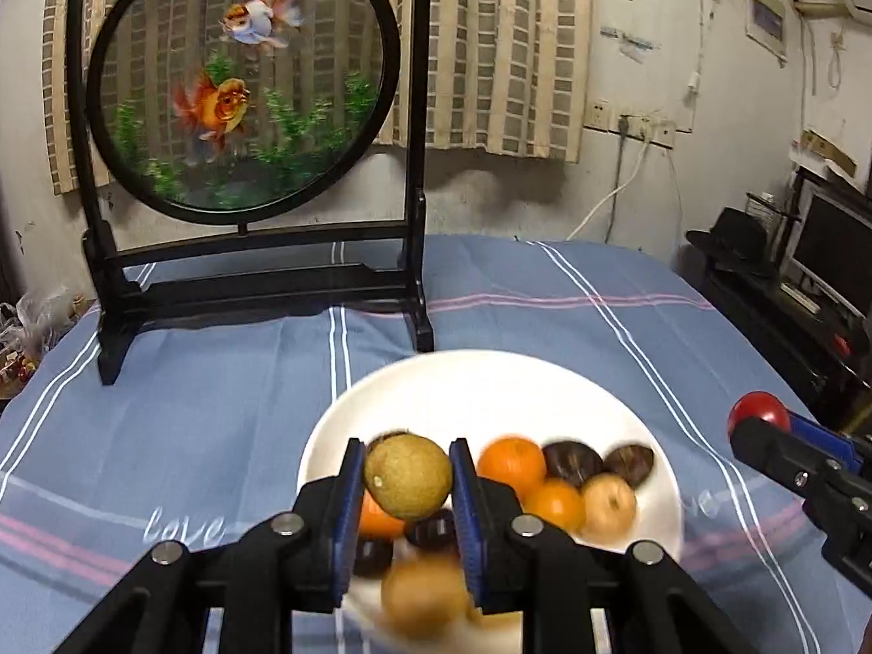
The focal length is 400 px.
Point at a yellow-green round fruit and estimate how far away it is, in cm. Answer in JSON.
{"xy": [406, 478], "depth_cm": 10.2}
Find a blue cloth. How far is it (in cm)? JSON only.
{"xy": [144, 455], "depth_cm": 26.4}
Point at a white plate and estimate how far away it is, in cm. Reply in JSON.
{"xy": [471, 389], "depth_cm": 32.3}
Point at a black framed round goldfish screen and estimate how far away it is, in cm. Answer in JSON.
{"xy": [242, 82], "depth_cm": 27.8}
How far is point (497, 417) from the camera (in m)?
0.308
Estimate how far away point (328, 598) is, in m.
0.065
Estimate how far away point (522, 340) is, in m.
0.387
